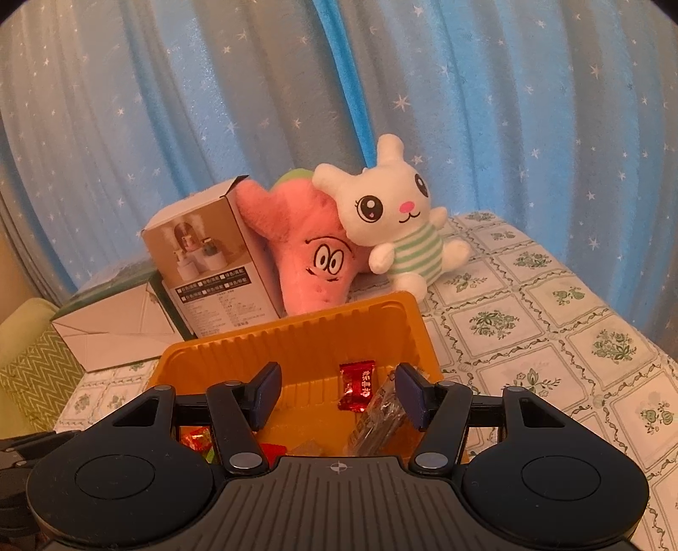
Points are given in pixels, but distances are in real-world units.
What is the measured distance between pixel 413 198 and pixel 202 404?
31.5 centimetres

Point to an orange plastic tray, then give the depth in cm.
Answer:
(297, 326), 29.4 cm

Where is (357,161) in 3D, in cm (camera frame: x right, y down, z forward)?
(3.2, -22.8, 51.6)

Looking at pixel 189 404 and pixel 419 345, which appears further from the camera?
pixel 419 345

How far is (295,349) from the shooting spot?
302 mm

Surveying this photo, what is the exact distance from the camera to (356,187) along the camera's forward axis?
33.9cm

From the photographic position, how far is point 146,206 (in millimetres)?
682

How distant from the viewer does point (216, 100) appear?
0.526 meters

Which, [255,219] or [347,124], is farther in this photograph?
[347,124]

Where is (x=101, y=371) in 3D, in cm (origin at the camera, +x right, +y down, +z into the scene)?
(-42.6, 14.0, 44.2)

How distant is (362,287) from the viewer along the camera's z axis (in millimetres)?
430

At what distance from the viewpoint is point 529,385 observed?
23.3cm

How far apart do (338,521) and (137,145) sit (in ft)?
2.742

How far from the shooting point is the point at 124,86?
507 mm

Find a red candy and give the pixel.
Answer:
[357,386]

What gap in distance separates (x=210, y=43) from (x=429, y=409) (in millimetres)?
712

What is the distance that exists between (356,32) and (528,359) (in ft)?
1.692

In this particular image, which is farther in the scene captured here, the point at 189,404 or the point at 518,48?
the point at 518,48

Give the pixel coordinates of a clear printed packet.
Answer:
[377,418]

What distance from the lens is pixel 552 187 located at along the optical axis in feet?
1.709
